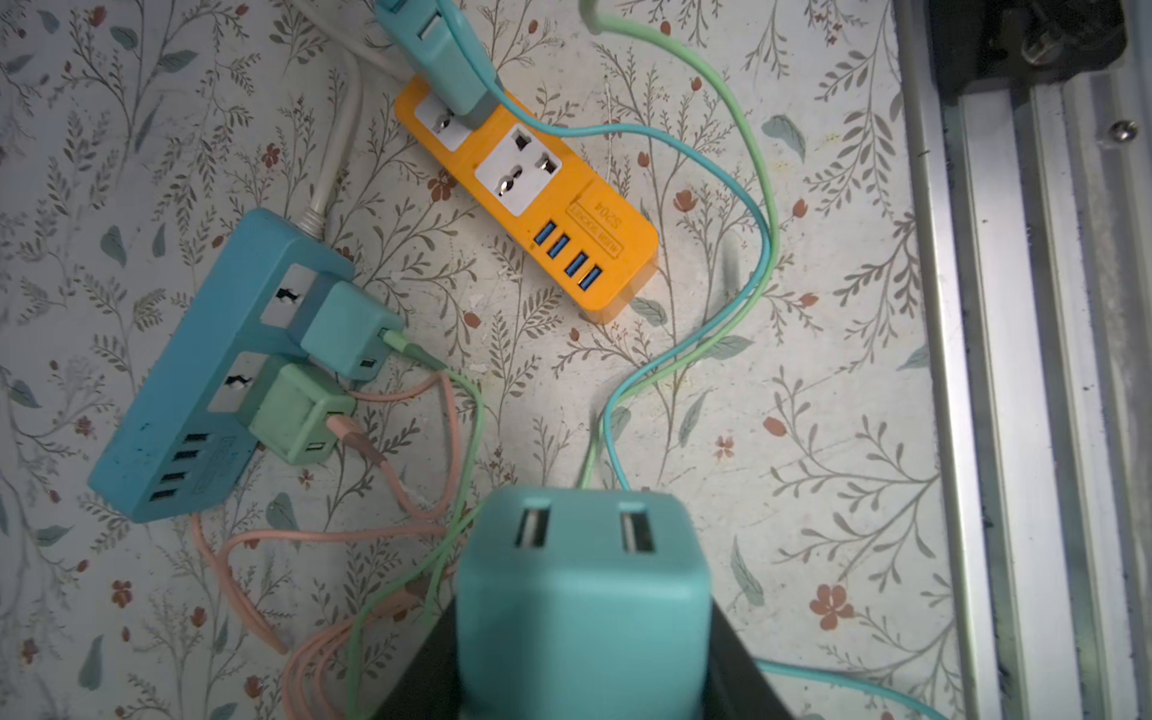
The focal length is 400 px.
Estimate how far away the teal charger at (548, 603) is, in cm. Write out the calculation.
True size ≈ 4.2 cm
Edge pixels: (455, 603), (711, 603)
Size in pixels = 711 - 455 = 256 px
Depth = focal length × true size / size in pixels = 400 × 4.2 / 256 = 6.6 cm
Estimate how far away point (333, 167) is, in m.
0.25
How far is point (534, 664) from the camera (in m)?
0.07
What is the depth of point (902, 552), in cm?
18.4
